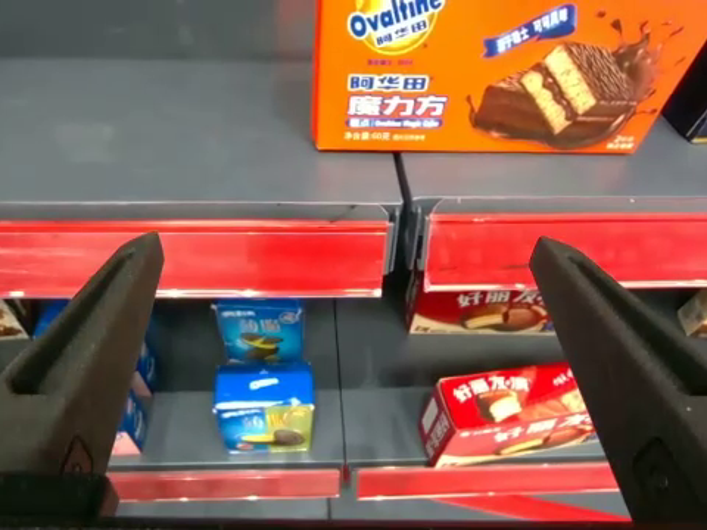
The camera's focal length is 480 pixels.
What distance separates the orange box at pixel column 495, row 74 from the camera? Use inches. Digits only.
9.4
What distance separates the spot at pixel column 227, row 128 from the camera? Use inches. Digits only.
10.7
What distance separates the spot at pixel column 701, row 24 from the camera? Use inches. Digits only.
9.0
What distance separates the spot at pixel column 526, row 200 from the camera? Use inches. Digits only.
9.9
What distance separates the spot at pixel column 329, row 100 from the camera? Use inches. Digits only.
9.5
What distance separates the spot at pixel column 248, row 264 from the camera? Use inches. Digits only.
9.6
